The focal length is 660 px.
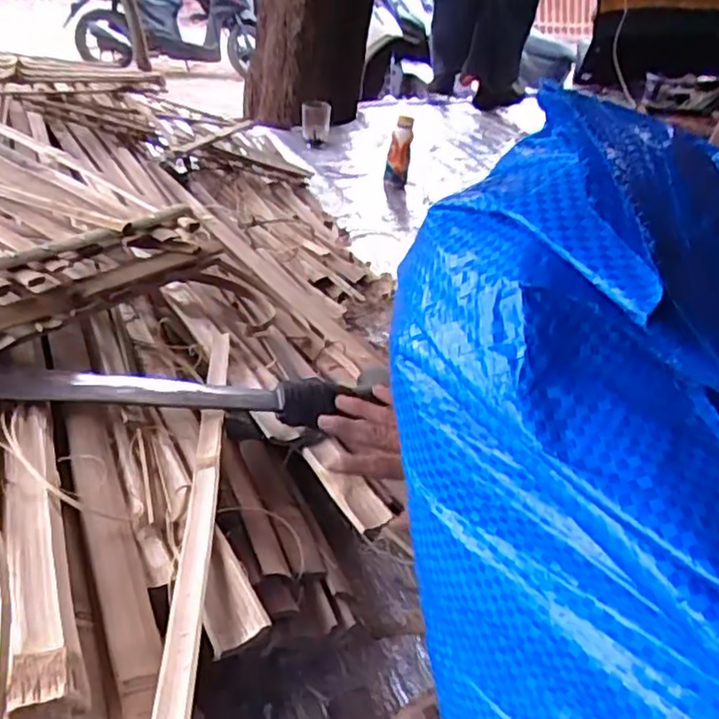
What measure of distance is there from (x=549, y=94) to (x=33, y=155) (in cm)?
69.7

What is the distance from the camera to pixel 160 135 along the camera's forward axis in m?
1.207

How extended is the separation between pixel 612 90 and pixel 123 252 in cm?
198.9

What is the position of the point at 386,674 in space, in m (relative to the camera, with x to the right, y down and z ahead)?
(0.021, 0.244, 0.511)

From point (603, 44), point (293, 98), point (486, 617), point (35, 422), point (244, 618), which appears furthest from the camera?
point (603, 44)

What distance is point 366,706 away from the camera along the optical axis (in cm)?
45.6

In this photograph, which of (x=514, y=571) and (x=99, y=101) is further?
(x=99, y=101)

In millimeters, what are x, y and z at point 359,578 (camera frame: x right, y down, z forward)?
(0, 195, 588)

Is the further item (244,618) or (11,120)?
(11,120)

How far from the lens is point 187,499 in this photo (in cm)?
48.5

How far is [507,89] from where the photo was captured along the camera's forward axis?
194.3 cm

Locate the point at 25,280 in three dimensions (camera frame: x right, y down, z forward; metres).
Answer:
(-0.280, -0.066, 0.553)

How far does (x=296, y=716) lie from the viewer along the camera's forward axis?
0.478 meters

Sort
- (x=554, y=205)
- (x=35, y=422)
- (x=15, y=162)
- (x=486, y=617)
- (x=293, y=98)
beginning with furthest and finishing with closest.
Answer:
(x=293, y=98) > (x=15, y=162) > (x=35, y=422) > (x=486, y=617) > (x=554, y=205)

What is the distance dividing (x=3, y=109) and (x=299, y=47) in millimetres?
696

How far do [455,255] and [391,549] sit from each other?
444mm

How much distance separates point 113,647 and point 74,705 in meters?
0.056

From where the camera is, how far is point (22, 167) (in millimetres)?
720

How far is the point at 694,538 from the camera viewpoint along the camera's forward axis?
0.471 ft

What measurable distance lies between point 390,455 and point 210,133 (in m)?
0.986

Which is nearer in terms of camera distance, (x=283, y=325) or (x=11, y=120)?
(x=283, y=325)

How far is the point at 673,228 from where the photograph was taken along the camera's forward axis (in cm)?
17.6

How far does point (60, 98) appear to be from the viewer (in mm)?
1057
